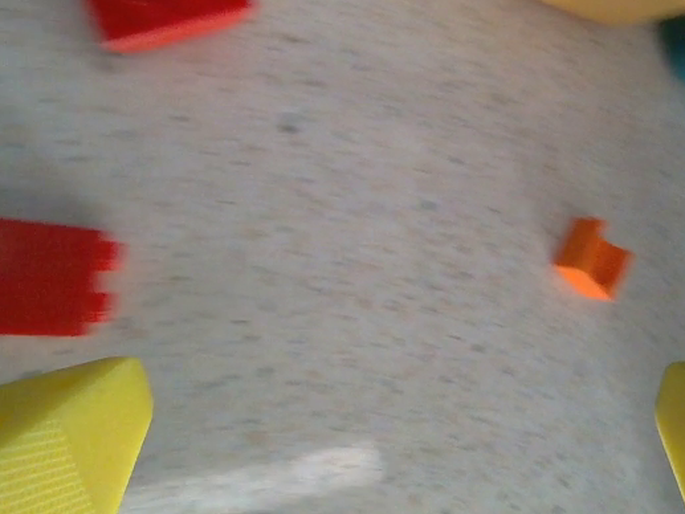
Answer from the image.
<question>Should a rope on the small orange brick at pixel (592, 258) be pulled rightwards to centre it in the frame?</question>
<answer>no</answer>
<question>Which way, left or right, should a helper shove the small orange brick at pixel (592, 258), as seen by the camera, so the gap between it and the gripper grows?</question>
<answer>right</answer>
